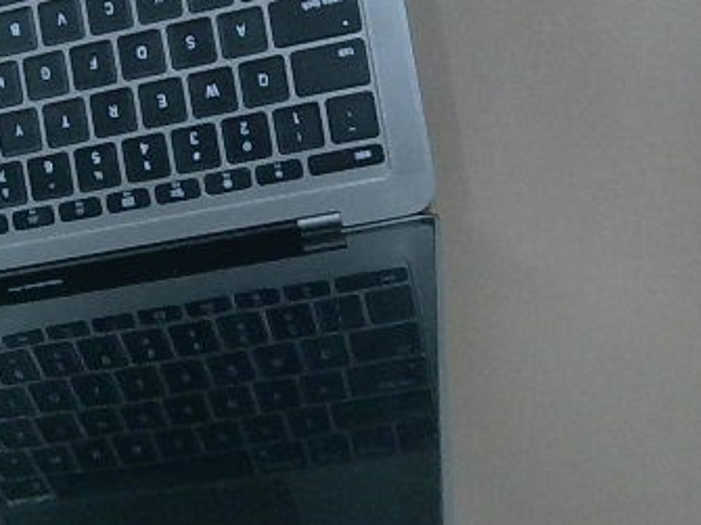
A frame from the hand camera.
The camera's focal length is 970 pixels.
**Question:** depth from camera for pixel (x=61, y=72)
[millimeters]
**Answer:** 358 mm

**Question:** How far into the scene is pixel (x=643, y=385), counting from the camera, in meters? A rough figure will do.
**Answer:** 0.34 m

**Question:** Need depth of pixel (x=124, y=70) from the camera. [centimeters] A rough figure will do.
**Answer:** 35 cm

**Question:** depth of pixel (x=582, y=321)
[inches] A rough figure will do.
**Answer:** 13 in

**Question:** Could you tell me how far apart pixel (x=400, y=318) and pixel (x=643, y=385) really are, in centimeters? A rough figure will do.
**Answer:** 10 cm

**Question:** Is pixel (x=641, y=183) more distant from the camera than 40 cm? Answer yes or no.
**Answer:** no

